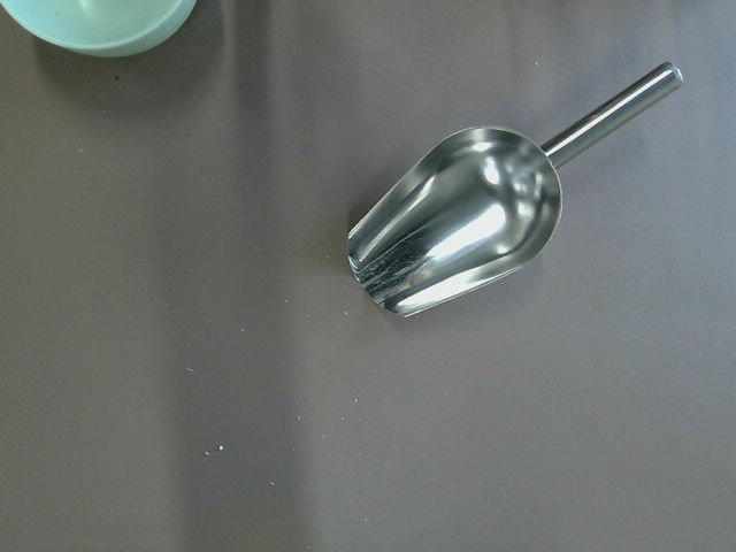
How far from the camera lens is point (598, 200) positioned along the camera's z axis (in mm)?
382

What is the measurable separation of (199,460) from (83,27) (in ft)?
1.03

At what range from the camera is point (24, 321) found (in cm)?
37.9

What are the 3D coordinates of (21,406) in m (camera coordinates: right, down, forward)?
(-0.250, 0.095, 0.380)

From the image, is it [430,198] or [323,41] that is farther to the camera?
[323,41]

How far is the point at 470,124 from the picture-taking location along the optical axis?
381 mm

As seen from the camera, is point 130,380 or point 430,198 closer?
point 430,198

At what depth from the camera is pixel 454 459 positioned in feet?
1.26

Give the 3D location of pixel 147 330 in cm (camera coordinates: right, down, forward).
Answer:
(-15.8, 4.0, 38.0)

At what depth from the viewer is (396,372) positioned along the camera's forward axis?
0.38m

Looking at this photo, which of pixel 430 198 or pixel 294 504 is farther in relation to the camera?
pixel 294 504

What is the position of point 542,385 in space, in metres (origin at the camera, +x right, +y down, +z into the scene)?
(0.124, 0.080, 0.383)

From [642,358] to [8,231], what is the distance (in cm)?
46.4

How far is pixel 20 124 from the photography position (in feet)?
1.24

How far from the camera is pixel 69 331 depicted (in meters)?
0.38

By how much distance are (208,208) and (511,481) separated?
29.3 cm

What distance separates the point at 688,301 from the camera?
15.10 inches

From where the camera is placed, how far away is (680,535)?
0.39 m

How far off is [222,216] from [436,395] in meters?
0.20

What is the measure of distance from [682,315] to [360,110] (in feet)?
0.90

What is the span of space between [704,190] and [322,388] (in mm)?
310
